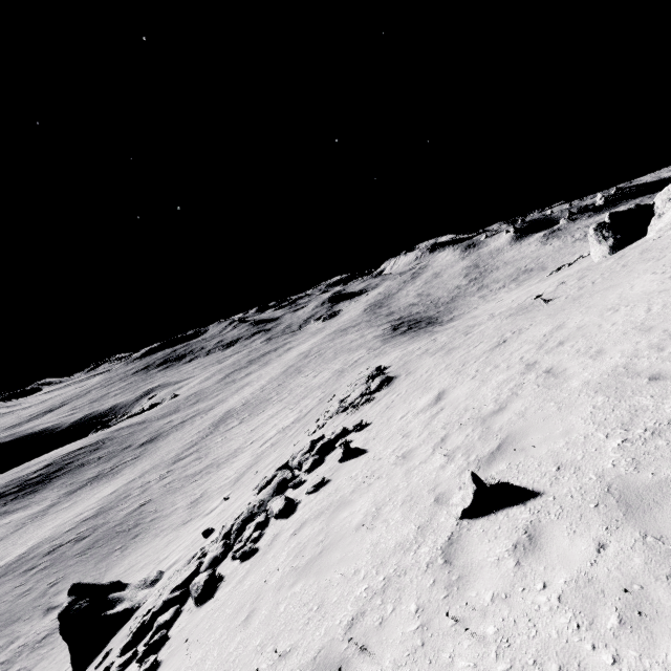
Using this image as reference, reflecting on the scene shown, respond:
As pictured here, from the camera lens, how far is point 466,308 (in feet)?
175

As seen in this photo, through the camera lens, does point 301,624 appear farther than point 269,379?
No

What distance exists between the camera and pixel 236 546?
10.3 meters

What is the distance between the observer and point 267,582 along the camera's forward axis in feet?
23.3

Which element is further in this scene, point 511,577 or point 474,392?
point 474,392

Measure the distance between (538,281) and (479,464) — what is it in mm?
42572

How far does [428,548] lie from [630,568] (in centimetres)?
253

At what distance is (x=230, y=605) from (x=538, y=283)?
40246 mm

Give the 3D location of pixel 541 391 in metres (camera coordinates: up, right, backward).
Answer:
(-1.27, 4.66, -7.59)

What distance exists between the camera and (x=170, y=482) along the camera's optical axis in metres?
28.9

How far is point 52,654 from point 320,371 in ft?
104

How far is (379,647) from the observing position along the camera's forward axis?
3.96m

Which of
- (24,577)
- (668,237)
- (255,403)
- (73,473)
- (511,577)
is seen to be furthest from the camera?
(73,473)

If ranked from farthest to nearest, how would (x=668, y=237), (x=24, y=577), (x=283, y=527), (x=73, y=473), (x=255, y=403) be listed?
(x=73, y=473), (x=255, y=403), (x=24, y=577), (x=668, y=237), (x=283, y=527)

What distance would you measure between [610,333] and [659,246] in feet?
35.9

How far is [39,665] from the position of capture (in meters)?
13.9

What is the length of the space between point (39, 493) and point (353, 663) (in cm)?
6062

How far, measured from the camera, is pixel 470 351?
16000 mm

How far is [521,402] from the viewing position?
7.62 meters

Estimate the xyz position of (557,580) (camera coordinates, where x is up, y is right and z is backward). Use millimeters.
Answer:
(-2504, 2268, -3432)

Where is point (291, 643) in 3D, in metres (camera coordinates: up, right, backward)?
(-4.49, -0.63, -4.89)

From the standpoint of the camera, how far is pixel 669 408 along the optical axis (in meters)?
4.80

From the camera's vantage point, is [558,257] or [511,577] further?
[558,257]
